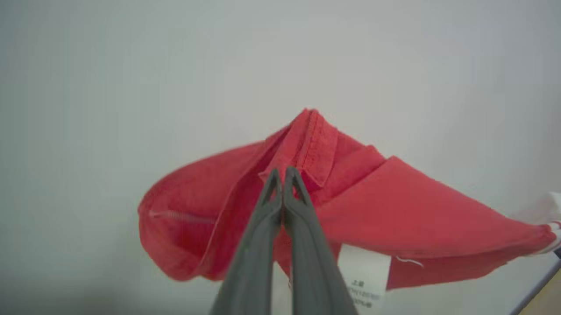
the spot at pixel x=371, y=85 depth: 365mm
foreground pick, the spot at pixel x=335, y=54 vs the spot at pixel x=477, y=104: The spot at pixel x=335, y=54
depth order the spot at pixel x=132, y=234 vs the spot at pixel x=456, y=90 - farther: The spot at pixel x=456, y=90
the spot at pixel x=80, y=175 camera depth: 300mm
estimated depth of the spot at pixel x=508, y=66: 440mm
